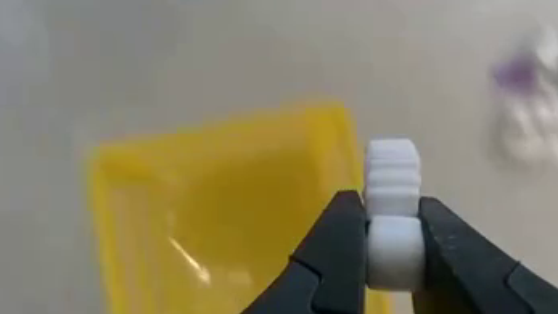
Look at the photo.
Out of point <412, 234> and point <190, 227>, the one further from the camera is point <190, 227>.
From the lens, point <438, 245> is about 3 inches away.
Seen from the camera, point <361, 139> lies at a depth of 11 inches.
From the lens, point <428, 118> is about 11 inches away.
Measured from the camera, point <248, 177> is 11 inches away.
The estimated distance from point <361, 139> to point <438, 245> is 8 inches.
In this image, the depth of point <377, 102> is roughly 11 inches.
